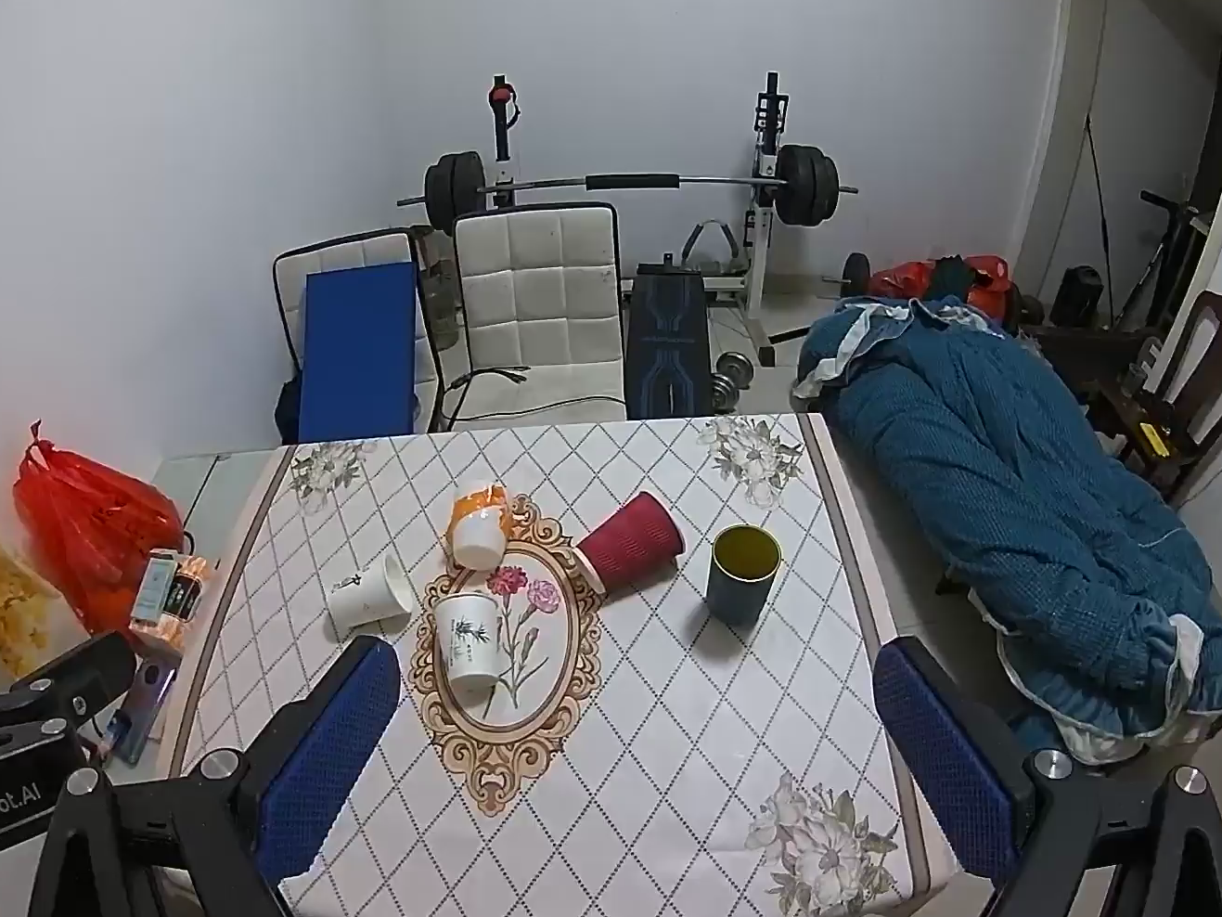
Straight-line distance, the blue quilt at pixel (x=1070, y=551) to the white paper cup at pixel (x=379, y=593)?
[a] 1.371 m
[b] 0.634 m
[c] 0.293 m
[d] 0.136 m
[a]
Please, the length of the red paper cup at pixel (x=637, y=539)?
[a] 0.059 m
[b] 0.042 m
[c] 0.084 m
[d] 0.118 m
[d]
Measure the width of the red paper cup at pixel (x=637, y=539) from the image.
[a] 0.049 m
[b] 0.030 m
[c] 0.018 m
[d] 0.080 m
[d]
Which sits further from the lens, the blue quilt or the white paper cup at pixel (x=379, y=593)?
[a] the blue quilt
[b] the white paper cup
[a]
